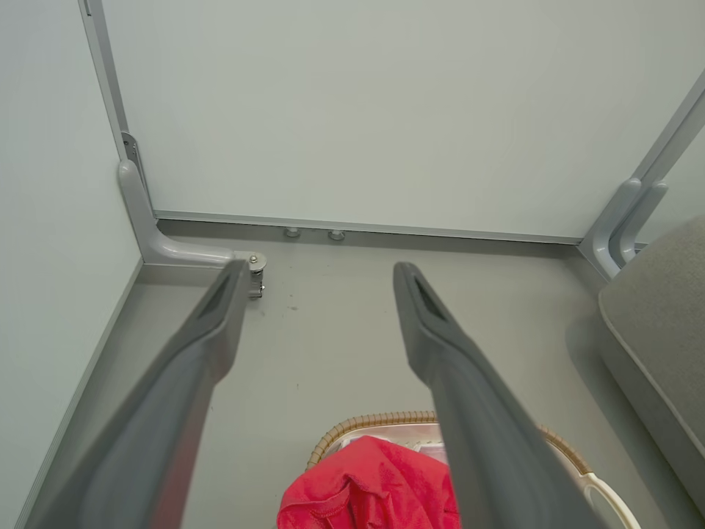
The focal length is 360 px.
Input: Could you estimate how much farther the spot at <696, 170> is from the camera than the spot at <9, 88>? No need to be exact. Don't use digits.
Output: Twenty inches.
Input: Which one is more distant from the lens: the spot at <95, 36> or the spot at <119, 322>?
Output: The spot at <119, 322>.
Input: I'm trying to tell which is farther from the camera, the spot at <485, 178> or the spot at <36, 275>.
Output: The spot at <485, 178>.
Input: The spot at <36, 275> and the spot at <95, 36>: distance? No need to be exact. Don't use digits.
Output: Eleven inches.
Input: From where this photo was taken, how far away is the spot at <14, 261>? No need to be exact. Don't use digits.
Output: Eleven inches.
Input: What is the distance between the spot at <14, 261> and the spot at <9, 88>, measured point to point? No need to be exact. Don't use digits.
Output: Six inches.
